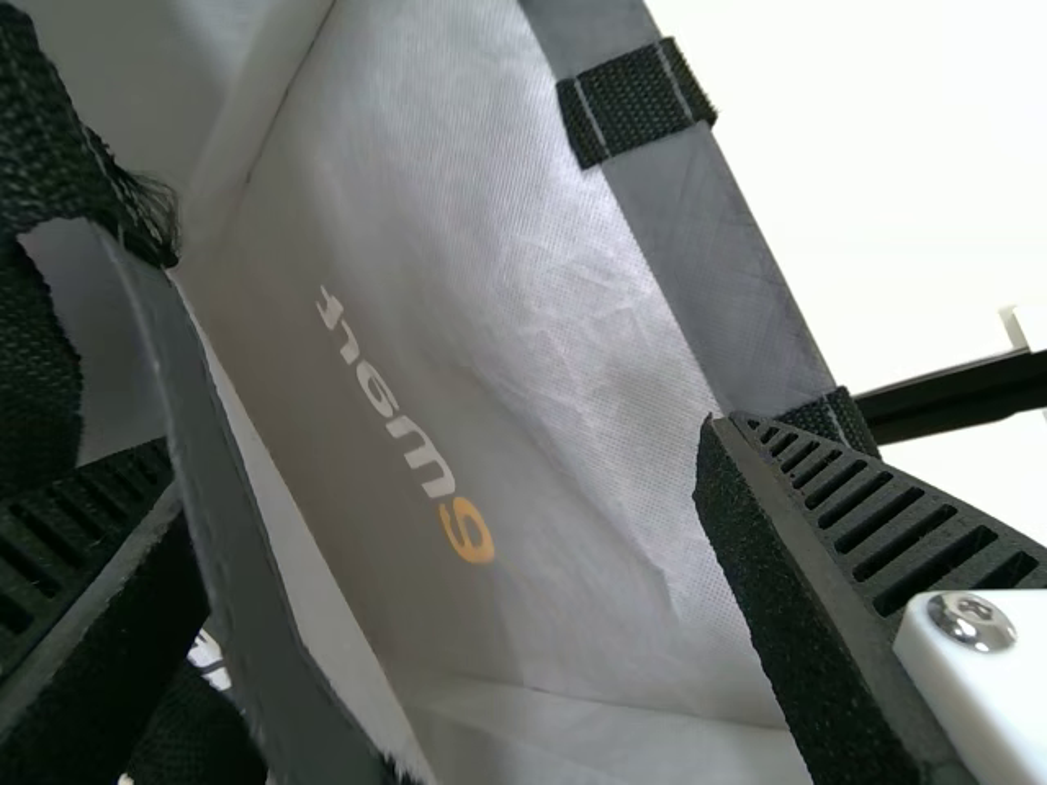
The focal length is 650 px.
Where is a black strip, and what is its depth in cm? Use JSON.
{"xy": [638, 98], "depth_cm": 16.9}
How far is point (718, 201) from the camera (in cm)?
17.1
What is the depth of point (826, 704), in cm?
6.9
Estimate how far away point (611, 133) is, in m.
0.175
